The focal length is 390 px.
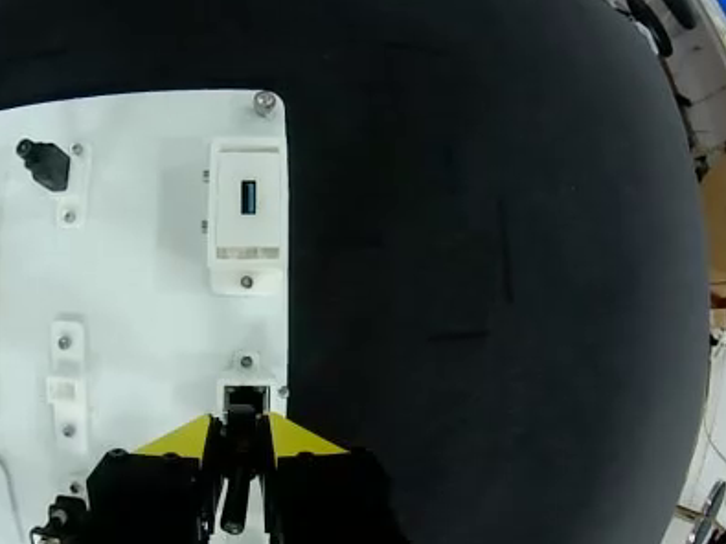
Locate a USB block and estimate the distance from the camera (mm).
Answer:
(245,217), 133 mm

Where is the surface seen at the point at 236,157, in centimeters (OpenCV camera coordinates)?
(-4.5, -4.3, 13.5)

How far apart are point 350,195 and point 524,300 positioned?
0.361 feet

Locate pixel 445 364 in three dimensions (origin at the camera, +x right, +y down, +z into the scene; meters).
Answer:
(0.041, 0.044, 0.183)

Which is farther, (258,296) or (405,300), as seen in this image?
(405,300)

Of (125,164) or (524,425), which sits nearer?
(125,164)

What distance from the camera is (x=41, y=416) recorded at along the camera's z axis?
0.384 ft

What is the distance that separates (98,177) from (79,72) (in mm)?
68

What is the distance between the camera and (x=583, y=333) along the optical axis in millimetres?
214

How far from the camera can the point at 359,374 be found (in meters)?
0.17

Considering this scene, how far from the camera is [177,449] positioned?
0.245 feet

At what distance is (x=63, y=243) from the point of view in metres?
0.13

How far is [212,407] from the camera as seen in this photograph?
141mm

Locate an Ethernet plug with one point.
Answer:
[236,497]

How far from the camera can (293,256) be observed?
165 mm

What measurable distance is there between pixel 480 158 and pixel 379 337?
0.11 m

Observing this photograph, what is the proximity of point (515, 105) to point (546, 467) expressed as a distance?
0.22 metres

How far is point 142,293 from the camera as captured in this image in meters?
0.14

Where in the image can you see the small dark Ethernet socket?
(245, 394)
